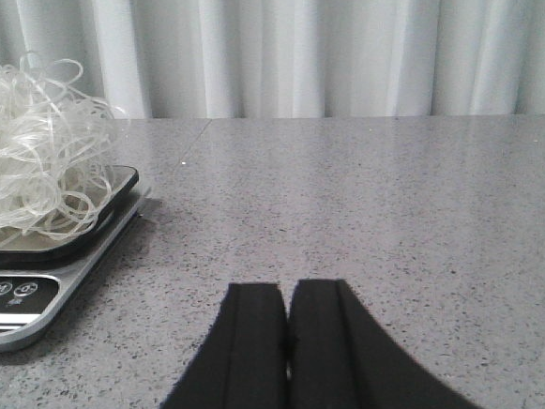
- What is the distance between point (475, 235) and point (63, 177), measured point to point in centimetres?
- 30.1cm.
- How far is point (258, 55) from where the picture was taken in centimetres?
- 69.2cm.
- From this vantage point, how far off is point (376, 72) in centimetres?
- 68.7cm.
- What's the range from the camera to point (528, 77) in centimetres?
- 68.4cm.
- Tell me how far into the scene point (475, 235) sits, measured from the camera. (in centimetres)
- 35.3cm.
